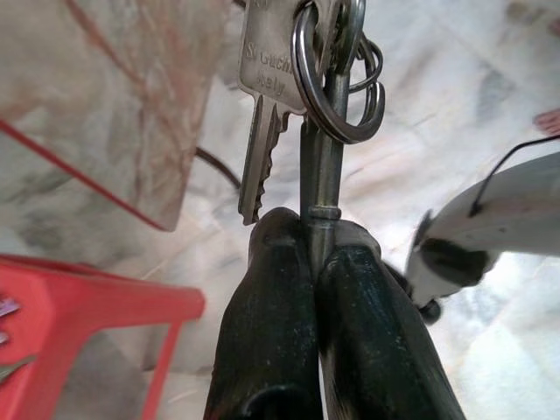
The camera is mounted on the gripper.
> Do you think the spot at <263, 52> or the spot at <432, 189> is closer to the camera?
spot at <263, 52>
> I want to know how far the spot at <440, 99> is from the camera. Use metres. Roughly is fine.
0.93
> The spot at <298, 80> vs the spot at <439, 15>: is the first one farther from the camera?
no
